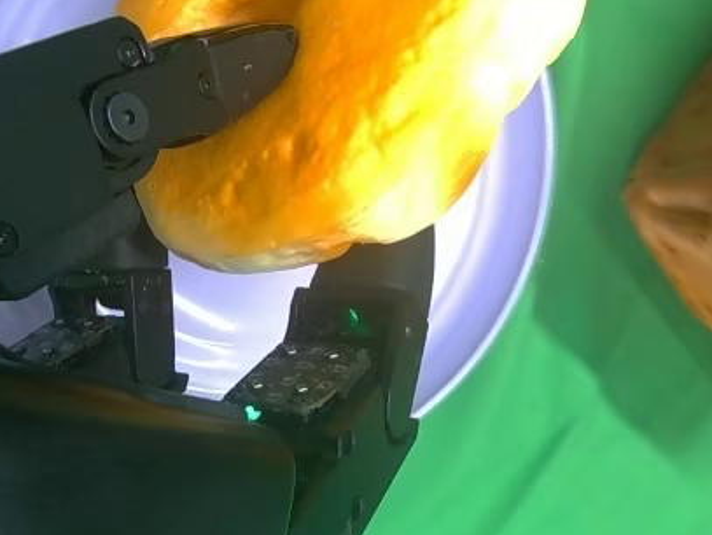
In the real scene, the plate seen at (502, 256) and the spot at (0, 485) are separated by 20.5 cm, point to point.
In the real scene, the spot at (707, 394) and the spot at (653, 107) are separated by 14.5 cm, point to point.
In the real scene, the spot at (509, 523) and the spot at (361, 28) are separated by 24.8 cm, point to point.
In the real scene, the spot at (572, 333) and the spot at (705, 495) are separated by 13.8 cm, point to point.
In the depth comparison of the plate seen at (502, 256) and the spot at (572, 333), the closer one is the plate seen at (502, 256).
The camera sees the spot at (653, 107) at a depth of 29.0 cm.
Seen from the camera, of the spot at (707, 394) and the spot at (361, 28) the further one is the spot at (707, 394).
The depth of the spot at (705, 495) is 35.5 cm.
